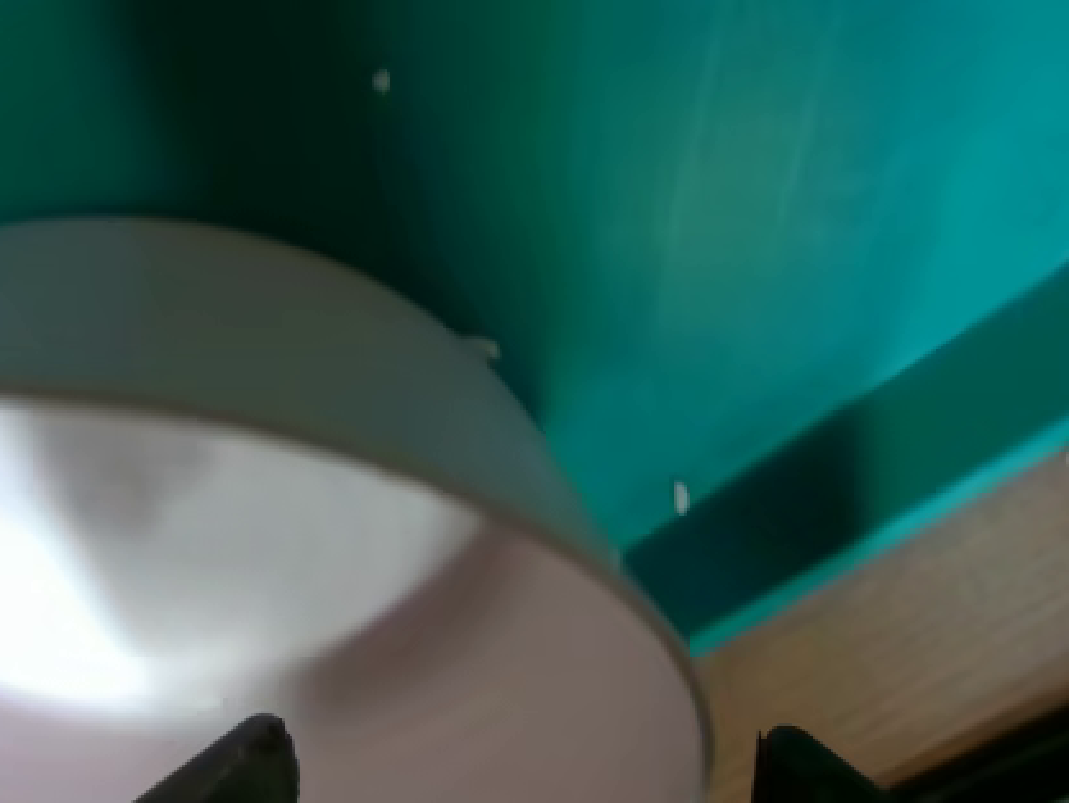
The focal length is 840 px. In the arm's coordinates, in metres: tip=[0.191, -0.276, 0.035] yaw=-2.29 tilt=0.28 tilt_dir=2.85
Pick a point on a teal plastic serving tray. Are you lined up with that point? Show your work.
Teal plastic serving tray: at (829, 234)
Where the gripper would land: (491, 506)
Error right in the image ≈ 0.042 m
Error up in the image ≈ 0.043 m
Image right, in the arm's axes = (cos(yaw), sin(yaw)) = (cos(-2.29), sin(-2.29)) = (-0.659, -0.752)
Image up, in the arm's axes = (-sin(yaw), cos(yaw)) = (0.752, -0.659)
Move = error right · image right + error up · image up = 0.042 · (-0.659, -0.752) + 0.043 · (0.752, -0.659) = (0.005, -0.060) m
New position = tip + move = (0.191, -0.276) + (0.005, -0.060) = (0.196, -0.336) m
Length of the move = √(0.005² + (-0.060)²) = 0.060 m
Lined up (within 0.02 m)? 0.060 ≥ 0.02, so no
